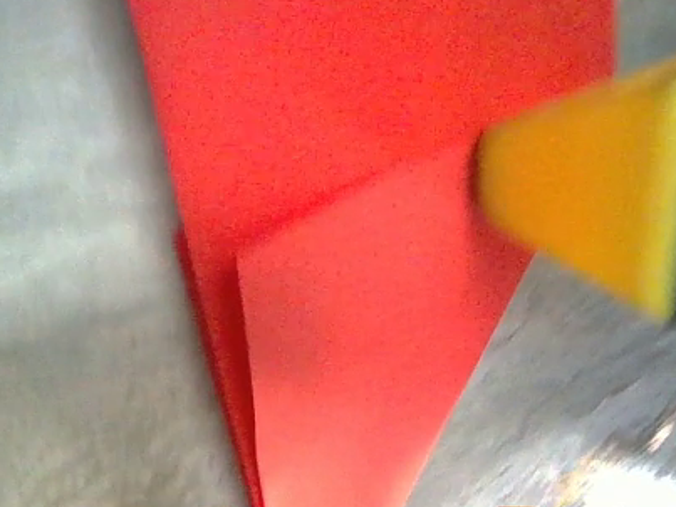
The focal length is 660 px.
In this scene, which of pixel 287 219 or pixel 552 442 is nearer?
pixel 287 219

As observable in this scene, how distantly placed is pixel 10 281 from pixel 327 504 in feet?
0.214

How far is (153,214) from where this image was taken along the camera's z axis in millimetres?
89

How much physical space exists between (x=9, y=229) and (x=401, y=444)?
7.7 cm

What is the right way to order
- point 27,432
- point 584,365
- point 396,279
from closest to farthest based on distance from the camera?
point 27,432
point 396,279
point 584,365

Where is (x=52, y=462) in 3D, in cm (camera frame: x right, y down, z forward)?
(-3.9, 2.8, 8.8)

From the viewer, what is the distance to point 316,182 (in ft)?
0.326

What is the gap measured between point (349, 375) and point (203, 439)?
2.6 cm

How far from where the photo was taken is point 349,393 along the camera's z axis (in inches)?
4.37

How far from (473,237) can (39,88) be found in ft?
0.245

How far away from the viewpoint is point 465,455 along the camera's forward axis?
0.443ft

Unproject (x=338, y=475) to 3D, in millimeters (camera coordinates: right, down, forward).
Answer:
(0, 39, 114)

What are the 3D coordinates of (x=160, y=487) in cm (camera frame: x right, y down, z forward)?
(-2.7, 3.5, 9.8)

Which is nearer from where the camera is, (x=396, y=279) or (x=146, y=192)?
(x=146, y=192)

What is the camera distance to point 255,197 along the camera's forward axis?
3.72 inches

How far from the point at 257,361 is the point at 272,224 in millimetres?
21

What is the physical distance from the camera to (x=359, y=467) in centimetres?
11.7

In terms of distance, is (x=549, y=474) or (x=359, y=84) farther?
(x=549, y=474)

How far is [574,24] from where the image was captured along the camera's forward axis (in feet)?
0.408

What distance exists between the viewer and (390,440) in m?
0.120

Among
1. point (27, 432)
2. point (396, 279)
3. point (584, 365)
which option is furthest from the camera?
point (584, 365)

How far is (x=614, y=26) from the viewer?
131 mm
